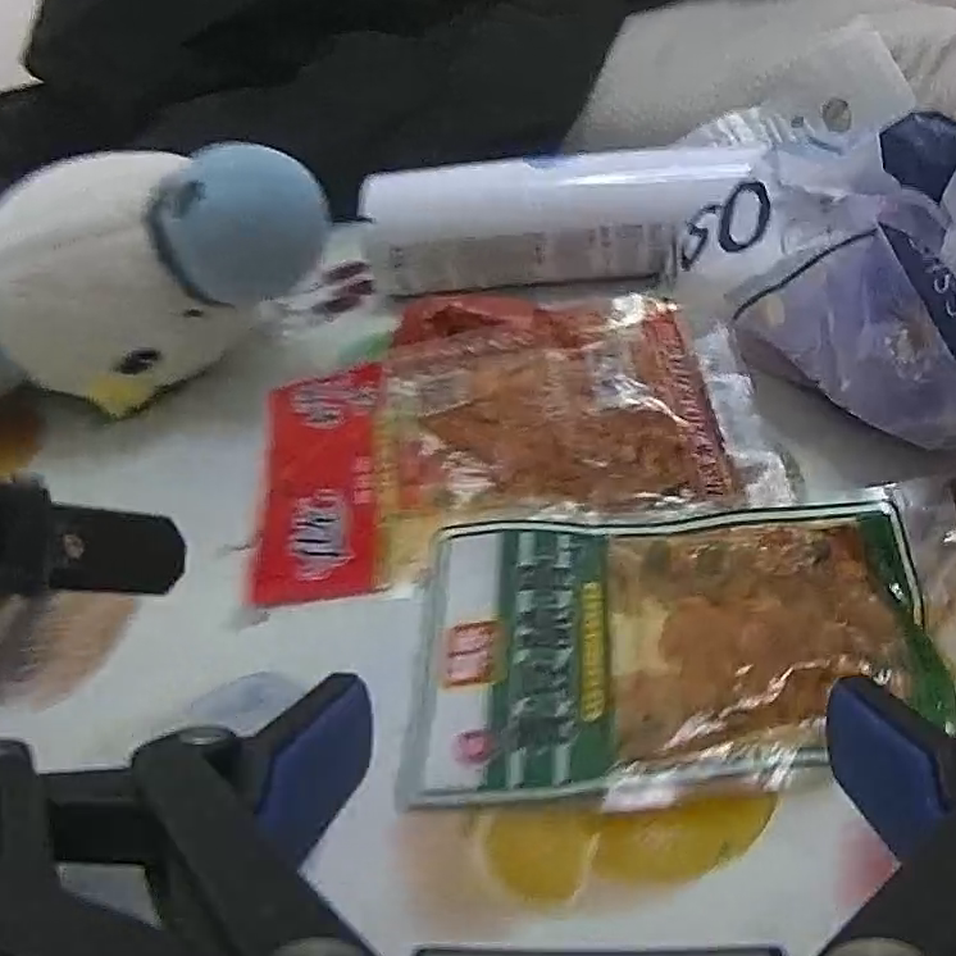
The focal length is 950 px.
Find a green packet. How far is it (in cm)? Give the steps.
Location: (637, 663)
Edges: (420, 674), (930, 640)
Apparent size = sqrt((930 - 420)**2 + (674 - 640)**2) = 511 px
True size ~ 14.0 cm
Depth = focal length * true size / apparent size = 950 * 14.0 / 511 = 26.0 cm
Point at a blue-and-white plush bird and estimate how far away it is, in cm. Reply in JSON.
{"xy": [110, 274], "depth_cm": 32.4}
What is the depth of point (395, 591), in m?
0.284
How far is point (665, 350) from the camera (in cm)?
32.8
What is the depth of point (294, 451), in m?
0.331
